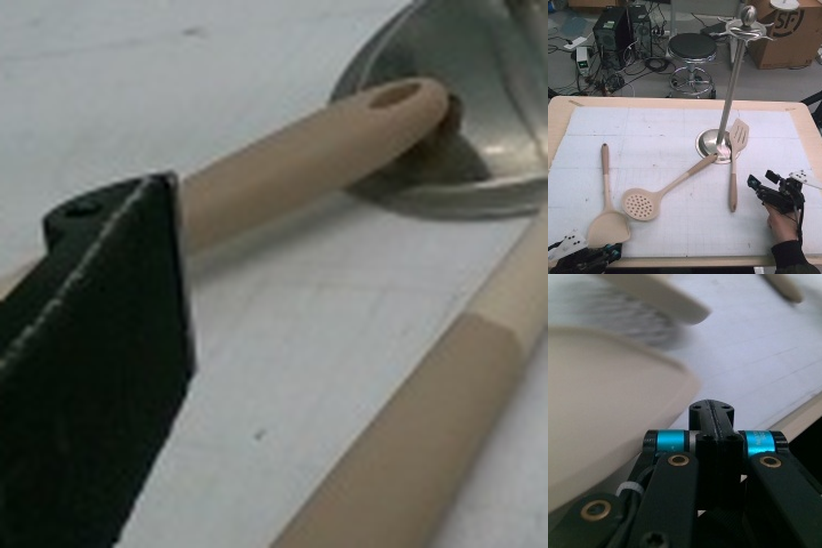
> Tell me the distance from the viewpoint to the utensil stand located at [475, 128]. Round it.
24 cm
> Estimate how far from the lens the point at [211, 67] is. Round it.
37 cm
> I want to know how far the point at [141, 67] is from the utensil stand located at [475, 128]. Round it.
20 cm
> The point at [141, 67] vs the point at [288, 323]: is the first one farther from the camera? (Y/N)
Y
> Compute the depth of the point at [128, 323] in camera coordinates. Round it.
9 cm
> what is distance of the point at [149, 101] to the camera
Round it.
37 cm
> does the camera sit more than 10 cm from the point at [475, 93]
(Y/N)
Y
